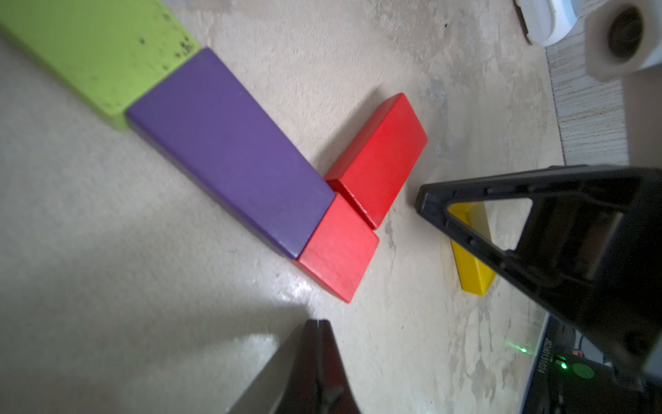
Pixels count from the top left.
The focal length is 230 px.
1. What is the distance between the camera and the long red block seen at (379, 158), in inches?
4.1 inches
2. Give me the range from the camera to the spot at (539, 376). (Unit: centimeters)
25.0 centimeters
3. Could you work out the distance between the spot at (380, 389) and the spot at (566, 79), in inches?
20.7 inches
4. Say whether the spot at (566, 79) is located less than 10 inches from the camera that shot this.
no
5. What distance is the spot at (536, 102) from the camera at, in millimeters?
292 millimeters
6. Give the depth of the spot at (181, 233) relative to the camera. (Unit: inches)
2.8 inches
